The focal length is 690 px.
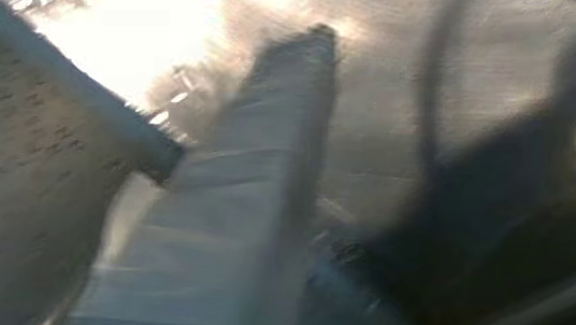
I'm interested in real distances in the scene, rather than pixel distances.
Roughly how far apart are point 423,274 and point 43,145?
0.502ft

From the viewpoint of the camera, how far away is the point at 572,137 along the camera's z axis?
0.23 metres

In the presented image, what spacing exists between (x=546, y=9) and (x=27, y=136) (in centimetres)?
18.8

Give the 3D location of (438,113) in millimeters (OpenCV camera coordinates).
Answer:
(53, -17, 240)

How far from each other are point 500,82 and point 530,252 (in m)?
0.08

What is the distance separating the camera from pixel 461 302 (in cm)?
29.2

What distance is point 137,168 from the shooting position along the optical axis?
28.9 cm

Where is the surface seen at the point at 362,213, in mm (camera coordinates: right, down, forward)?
(31, 21, 283)

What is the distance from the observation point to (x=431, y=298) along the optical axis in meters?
0.30

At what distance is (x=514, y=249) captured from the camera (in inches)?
10.41

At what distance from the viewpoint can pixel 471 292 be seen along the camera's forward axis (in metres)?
0.29

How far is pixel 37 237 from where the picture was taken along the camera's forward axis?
10.50 inches

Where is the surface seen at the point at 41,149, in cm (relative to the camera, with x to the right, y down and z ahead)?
(-8.6, -0.6, 27.5)

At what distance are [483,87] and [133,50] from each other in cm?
12.9

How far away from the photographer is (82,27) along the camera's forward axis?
27.3 cm

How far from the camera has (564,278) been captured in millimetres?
261

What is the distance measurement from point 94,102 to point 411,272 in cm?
14.2

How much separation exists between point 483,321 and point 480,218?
0.180ft
